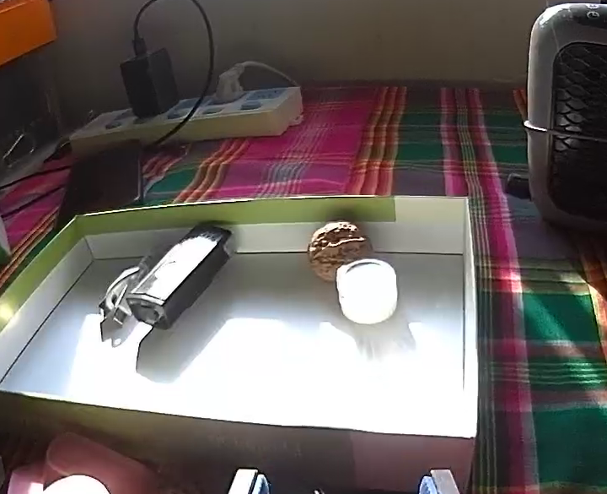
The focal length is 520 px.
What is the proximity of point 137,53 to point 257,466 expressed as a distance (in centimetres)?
47.3

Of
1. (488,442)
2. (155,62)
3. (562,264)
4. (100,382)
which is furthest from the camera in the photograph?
(155,62)

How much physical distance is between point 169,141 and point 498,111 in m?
0.319

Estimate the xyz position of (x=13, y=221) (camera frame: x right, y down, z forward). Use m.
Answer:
(-0.271, -0.036, 0.435)

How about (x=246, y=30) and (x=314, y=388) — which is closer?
(x=314, y=388)

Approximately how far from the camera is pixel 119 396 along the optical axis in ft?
0.733

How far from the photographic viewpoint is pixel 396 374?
20.7 centimetres

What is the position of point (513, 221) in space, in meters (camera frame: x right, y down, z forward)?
(0.125, -0.019, 0.295)

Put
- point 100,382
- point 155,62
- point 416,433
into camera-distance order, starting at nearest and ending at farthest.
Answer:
point 416,433 < point 100,382 < point 155,62

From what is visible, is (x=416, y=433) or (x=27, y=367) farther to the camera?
(x=27, y=367)

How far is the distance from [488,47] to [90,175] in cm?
43.0

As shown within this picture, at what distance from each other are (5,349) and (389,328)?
206 millimetres

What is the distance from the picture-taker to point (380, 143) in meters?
0.422

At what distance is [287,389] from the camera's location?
21.1 cm

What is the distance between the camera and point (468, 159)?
14.93 inches

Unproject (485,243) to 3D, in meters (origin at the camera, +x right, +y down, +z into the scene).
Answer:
(0.102, -0.004, 0.281)

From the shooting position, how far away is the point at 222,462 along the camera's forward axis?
6.67 inches

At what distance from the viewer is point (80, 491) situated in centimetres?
14.8

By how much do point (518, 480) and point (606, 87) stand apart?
19.6 centimetres

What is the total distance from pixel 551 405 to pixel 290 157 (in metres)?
0.296

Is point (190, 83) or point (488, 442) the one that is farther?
point (190, 83)

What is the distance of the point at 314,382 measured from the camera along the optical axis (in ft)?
0.693

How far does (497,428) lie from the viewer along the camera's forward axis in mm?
178
